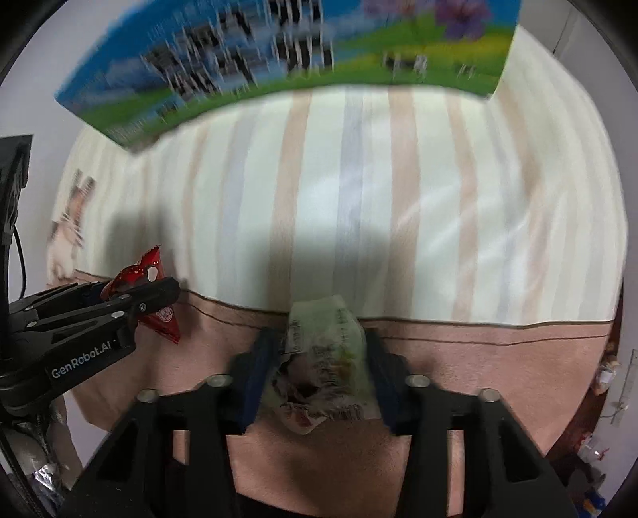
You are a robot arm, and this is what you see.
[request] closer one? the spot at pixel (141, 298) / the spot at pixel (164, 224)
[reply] The spot at pixel (141, 298).
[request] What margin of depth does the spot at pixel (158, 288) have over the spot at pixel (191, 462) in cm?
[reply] 8.7 cm.
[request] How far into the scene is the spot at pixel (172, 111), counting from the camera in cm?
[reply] 14.2 cm.
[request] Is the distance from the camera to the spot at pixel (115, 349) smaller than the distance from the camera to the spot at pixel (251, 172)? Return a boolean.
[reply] True
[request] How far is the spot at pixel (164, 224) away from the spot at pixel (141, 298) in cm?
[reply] 6.5 cm.
